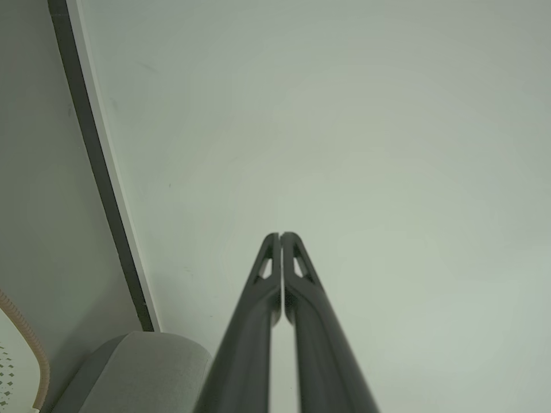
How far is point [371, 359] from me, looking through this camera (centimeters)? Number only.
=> 101.0
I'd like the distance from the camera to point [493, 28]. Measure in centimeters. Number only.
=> 57.1
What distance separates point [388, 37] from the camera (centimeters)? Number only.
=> 58.9
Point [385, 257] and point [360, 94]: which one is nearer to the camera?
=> point [360, 94]
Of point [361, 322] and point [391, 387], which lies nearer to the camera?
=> point [361, 322]
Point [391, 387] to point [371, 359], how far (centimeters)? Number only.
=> 20.1
